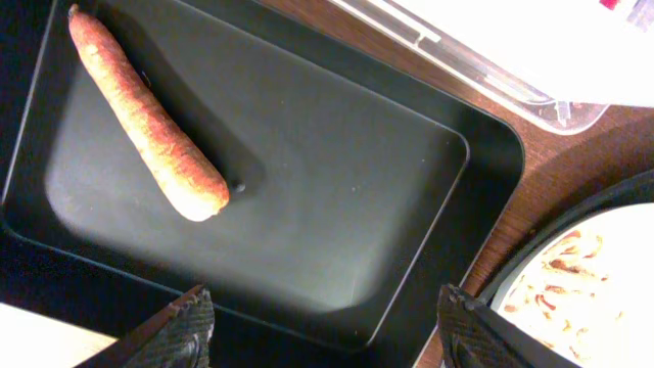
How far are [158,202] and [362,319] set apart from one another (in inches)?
6.07

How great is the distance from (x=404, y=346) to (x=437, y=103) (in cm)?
14.6

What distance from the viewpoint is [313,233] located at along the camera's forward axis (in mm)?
214

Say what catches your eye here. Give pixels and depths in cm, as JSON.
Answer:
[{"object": "carrot stick", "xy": [148, 129], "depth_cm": 17.9}, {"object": "shallow black tray", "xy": [306, 204], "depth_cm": 21.0}]

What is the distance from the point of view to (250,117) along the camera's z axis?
7.72 inches

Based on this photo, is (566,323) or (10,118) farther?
(566,323)

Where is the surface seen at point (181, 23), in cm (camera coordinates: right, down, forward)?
(-8.2, -9.0, 18.2)

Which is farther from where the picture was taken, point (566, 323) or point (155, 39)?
point (566, 323)

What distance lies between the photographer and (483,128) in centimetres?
18.0

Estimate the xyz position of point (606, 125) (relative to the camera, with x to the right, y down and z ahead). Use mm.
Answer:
(180, -39, 213)

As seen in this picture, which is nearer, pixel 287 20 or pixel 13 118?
pixel 287 20

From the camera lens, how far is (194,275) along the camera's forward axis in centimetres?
21.4

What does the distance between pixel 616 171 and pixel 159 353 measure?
0.277 m

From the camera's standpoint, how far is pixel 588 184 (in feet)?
0.724

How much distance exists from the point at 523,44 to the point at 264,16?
14.5 cm

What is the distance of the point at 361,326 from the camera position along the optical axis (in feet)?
0.759

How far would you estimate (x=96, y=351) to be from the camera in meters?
0.222

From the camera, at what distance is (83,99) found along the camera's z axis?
18.7 cm
